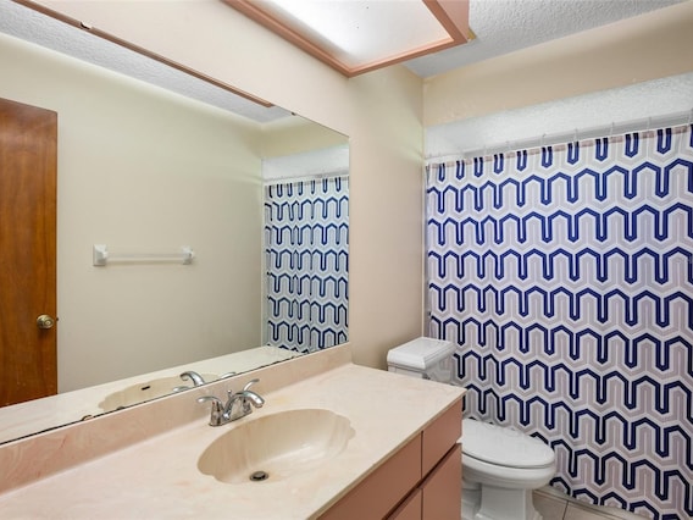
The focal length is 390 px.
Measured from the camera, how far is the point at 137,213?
1077 millimetres

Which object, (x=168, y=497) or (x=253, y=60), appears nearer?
(x=168, y=497)

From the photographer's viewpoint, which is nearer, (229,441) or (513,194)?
(229,441)

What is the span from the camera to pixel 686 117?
73.1 inches

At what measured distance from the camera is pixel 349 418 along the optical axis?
3.97 feet

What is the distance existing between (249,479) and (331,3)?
1.51 meters

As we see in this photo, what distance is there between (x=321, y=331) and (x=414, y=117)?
4.71 feet

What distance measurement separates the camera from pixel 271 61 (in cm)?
145

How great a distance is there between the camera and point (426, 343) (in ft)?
7.24

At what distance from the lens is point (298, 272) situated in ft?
5.32

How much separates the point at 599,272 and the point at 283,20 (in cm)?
183

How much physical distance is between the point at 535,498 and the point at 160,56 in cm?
265

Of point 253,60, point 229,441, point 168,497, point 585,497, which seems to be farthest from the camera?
point 585,497

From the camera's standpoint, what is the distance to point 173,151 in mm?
1161

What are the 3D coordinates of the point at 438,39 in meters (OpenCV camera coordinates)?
(0.34, -0.81, 1.47)

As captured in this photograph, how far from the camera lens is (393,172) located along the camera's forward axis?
2184 mm

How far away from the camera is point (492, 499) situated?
1.91 m

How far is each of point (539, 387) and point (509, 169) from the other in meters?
1.19

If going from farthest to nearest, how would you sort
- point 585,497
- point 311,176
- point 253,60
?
point 585,497, point 311,176, point 253,60

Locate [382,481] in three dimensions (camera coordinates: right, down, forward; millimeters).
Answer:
(91, 567, 1015)

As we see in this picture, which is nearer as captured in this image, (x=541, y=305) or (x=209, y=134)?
(x=209, y=134)

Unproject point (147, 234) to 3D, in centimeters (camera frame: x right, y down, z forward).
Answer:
(-57, -7, 110)

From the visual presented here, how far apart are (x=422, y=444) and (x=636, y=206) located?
1562 mm
